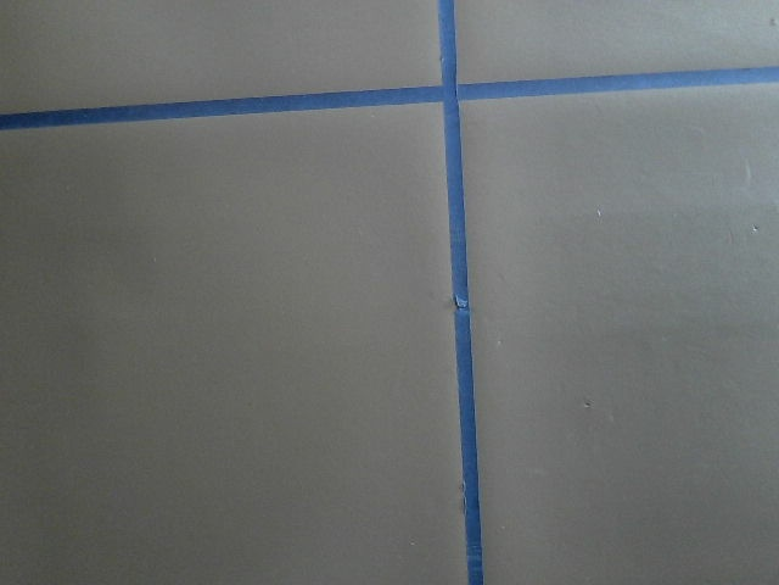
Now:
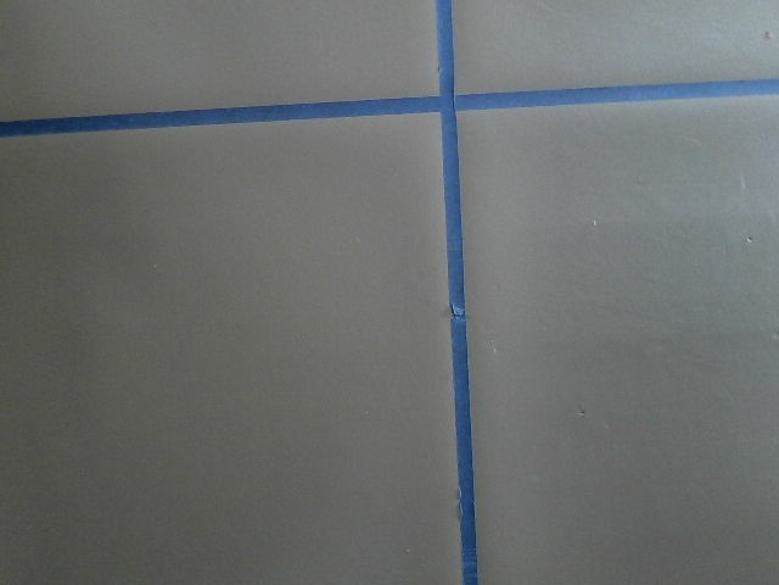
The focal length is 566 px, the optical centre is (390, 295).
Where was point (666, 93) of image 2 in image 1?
[670, 81]
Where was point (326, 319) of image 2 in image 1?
[329, 312]
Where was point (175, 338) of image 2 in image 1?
[177, 332]
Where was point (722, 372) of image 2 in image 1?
[728, 362]
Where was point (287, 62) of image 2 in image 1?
[288, 52]
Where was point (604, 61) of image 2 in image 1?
[608, 49]
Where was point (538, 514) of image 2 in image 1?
[543, 507]
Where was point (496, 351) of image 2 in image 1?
[500, 343]
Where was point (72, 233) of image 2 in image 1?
[71, 227]
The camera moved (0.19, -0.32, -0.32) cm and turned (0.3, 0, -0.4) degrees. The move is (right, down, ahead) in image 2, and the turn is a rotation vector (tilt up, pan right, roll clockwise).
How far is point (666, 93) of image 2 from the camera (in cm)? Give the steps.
Match in image 1: (670, 81)
Lens distortion: small
Corrected for the turn = (670, 81) rotated by (-0.3, 0, 0.4) degrees = (671, 86)
Shift in y = 86 - 93 = -7 px, too small to triangulate
Estimated depth ≈ 36.2 cm
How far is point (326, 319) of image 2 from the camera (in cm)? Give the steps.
Match in image 1: (329, 312)
Lens distortion: small
Corrected for the turn = (329, 312) rotated by (-0.3, 0, 0.4) degrees = (329, 315)
Shift in y = 315 - 319 = -4 px, too small to triangulate
Estimated depth ≈ 37.0 cm
